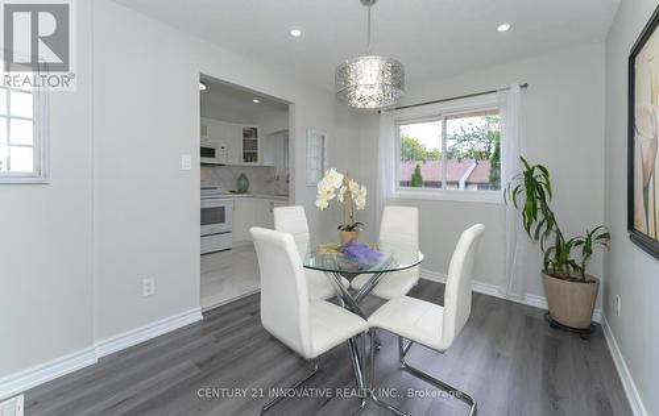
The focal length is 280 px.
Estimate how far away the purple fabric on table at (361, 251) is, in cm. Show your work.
Edge pixels: (344, 245), (378, 261)
True size ≈ 25.5 cm
Size in pixels = √((378 - 344)² + (261 - 245)²) = 38 px
Distance = focal length × true size / size in pixels = 280 × 25.5 / 38 = 187.9 cm
